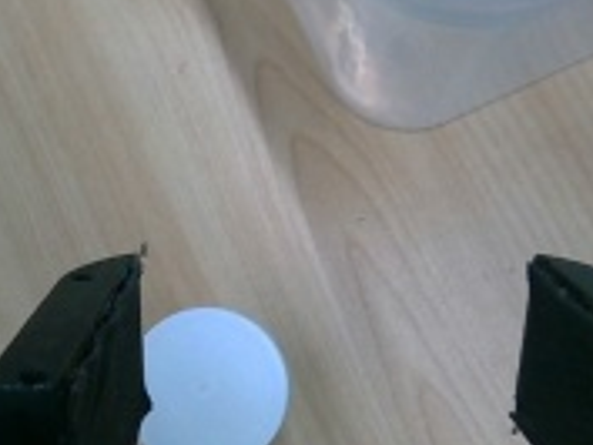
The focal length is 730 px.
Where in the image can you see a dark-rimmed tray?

not in this picture

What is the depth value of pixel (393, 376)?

~8.9 inches

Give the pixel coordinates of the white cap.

(212, 393)

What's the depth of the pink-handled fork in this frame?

not found

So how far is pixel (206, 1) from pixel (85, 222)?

~3.3 inches

